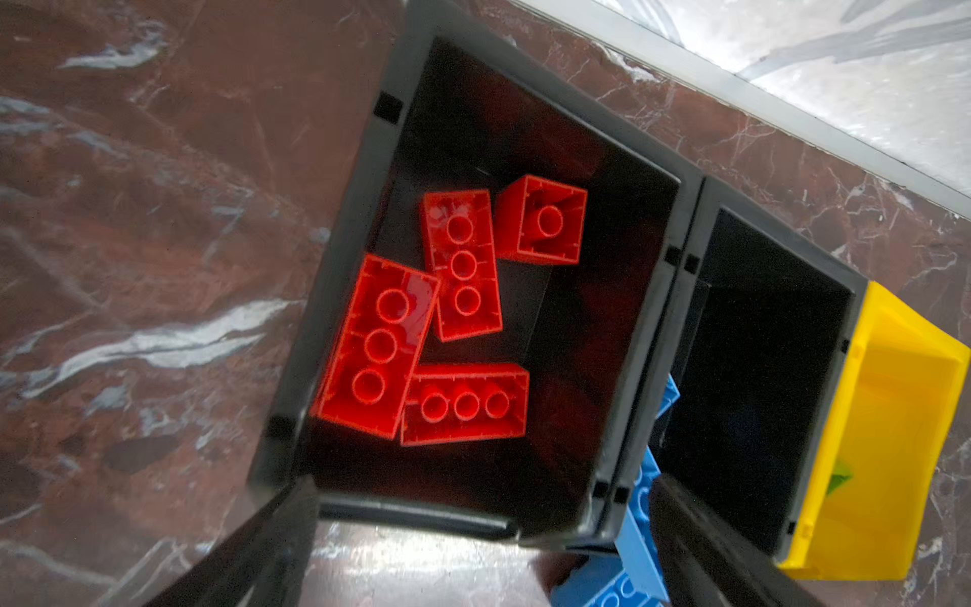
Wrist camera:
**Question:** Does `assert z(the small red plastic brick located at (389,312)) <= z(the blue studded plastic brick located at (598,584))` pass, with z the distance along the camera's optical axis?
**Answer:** yes

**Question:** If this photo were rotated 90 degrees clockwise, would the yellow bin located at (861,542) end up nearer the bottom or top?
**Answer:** bottom

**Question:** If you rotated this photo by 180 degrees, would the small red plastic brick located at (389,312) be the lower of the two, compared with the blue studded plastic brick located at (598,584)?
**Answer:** yes

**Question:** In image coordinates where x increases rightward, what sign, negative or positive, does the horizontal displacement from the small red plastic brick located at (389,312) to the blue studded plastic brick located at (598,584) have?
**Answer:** positive

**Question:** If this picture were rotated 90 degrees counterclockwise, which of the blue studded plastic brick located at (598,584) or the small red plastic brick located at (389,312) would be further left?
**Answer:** the small red plastic brick

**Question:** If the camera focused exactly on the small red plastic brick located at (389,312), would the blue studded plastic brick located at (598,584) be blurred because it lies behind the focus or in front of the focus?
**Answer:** behind the focus

